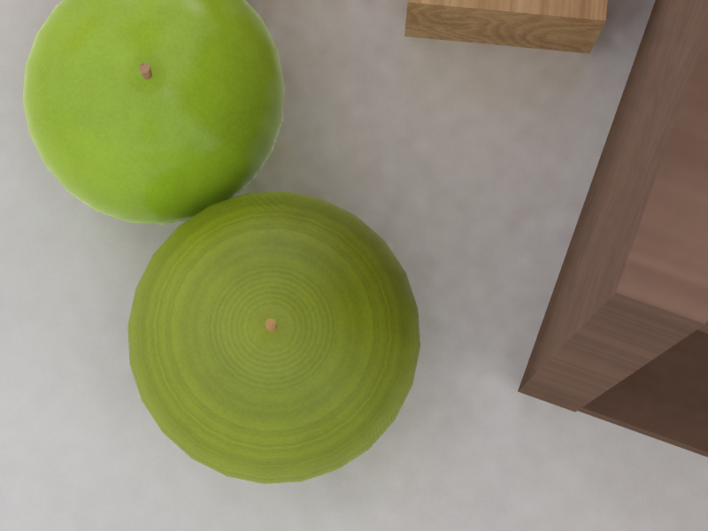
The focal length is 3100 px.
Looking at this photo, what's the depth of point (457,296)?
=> 79.9 centimeters
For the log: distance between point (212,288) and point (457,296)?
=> 8.8 centimeters
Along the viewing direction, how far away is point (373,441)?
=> 75.6 centimeters
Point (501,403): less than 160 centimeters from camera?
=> yes
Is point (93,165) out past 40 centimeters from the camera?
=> yes
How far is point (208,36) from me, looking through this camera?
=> 74.9 centimeters
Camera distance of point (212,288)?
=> 73.5 centimeters
